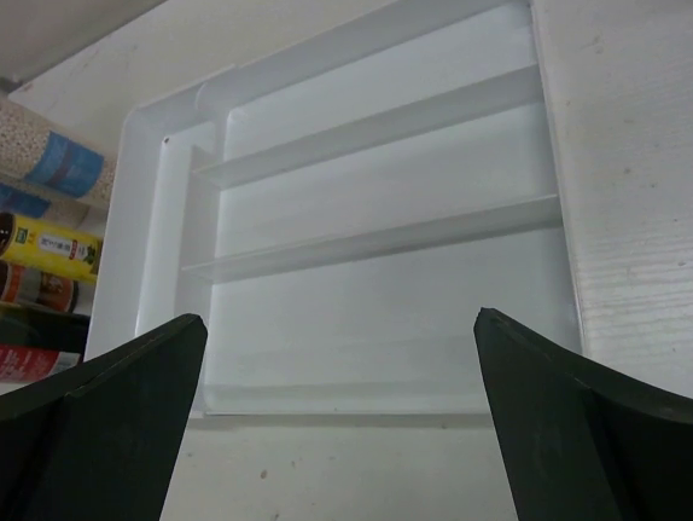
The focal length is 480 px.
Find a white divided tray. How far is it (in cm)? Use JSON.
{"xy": [345, 192], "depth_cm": 33.5}
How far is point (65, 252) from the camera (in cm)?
39.1
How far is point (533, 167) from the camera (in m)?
0.275
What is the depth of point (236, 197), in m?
0.387
